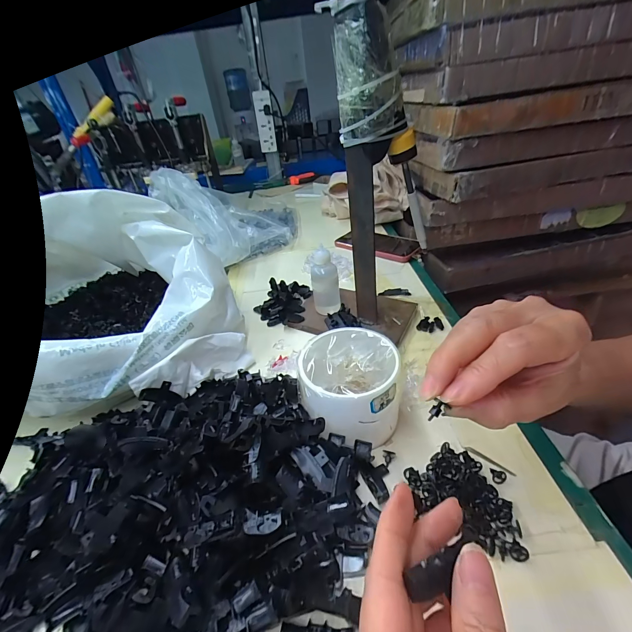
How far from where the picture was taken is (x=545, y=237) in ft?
2.225

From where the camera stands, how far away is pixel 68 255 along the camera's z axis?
405mm

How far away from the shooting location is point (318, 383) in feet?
0.834

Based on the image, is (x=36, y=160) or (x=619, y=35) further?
(x=36, y=160)

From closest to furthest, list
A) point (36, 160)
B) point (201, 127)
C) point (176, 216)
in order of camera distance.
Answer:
point (176, 216) < point (201, 127) < point (36, 160)

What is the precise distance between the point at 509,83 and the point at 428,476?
62.3cm

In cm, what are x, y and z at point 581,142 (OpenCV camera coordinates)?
(46.9, -30.6, 56.6)

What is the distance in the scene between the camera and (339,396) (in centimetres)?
24.1

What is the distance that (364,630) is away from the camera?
0.123 m

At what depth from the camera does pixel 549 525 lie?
0.719ft

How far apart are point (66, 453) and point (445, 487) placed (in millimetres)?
296

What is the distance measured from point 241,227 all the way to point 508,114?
49.3 centimetres

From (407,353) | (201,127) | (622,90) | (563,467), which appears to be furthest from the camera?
(201,127)

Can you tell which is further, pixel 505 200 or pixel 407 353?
pixel 505 200

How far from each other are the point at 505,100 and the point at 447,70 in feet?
0.353

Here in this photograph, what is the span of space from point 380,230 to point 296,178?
50.2 cm

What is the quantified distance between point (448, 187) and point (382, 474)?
0.534 meters

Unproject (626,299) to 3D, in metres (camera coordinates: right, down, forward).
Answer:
(0.697, -0.036, 0.717)

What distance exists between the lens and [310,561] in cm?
20.3

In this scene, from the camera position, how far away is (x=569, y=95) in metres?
0.517

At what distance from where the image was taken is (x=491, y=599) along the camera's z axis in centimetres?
13.0

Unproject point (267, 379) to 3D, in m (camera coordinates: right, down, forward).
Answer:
(-0.054, 0.070, 0.356)

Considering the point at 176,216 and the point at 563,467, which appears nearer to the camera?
the point at 563,467
